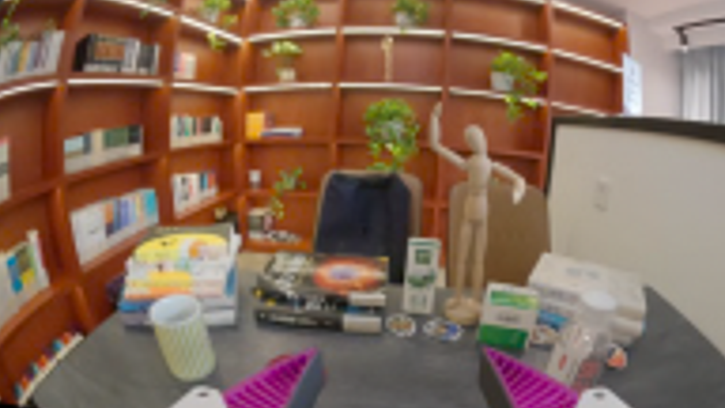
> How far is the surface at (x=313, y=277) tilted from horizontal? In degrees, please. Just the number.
3
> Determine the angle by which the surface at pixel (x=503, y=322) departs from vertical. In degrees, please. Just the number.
3
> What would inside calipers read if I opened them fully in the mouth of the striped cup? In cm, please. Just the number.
7.5
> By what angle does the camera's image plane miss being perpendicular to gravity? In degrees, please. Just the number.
76
